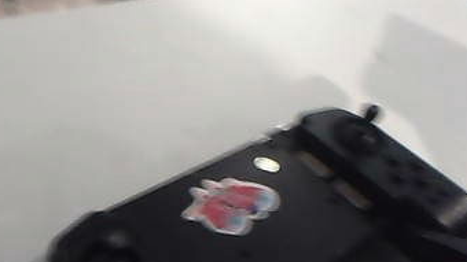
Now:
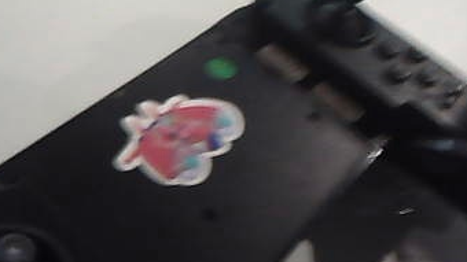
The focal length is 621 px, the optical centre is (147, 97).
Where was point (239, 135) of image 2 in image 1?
[275, 208]
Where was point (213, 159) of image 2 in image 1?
[253, 221]
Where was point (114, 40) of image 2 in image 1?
[201, 135]
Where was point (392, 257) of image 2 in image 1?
out of view
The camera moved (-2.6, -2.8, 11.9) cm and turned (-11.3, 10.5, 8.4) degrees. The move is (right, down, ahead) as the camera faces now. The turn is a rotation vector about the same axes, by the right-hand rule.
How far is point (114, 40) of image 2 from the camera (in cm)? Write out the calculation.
Same point in image 1: (201, 135)
Lens distortion: small
Without the rotation = (201, 135) rotated by (11.3, -10.5, -8.4) degrees = (83, 12)
Disparity in x = 83 - 114 = -31 px
Pixels from centre = 83 - 147 = -64 px
Depth = (focal length * move right - pixels from centre * move ahead) / disparity = (621 * (-2.6) - (-64) * 11.9) / (-31) = (-1614.6 - (-761.6)) / (-31) = -853 / (-31) = 27.5 cm
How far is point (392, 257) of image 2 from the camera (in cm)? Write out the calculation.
Same point in image 1: out of view, so can't triangulate
Depth ~ 24.6 cm
